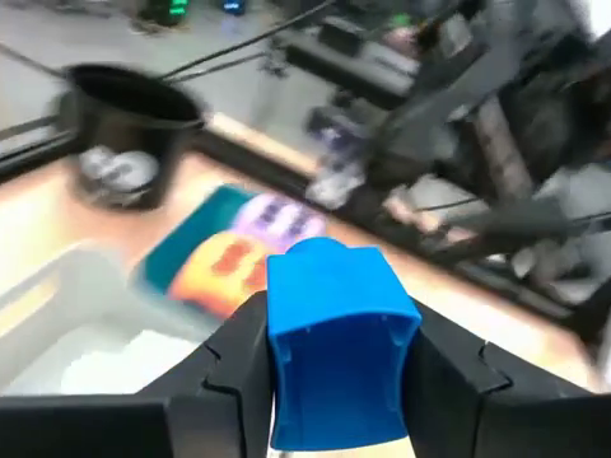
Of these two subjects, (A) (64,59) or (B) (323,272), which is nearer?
(B) (323,272)

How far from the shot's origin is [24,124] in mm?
1962

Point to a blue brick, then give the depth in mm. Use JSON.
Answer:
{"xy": [339, 333], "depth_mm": 89}

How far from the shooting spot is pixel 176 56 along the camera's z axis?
3514 millimetres

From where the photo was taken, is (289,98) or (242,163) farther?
(289,98)

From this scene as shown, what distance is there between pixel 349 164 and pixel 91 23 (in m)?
3.695

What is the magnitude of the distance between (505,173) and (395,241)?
0.354 m

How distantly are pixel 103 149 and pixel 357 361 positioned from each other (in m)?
0.391

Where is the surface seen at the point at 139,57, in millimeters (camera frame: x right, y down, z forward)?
(-1308, -1348, 3194)

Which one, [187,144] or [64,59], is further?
[64,59]

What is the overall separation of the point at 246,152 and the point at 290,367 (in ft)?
1.899

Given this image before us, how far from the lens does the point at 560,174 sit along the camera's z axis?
9.82 inches

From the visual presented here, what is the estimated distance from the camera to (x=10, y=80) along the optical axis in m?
2.232

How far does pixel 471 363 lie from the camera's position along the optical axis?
67 mm

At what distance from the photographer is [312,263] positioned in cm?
11.0

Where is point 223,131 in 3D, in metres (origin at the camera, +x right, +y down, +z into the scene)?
(-0.135, -0.160, 0.675)

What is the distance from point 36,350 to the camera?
0.883ft

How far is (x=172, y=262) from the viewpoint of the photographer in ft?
1.021
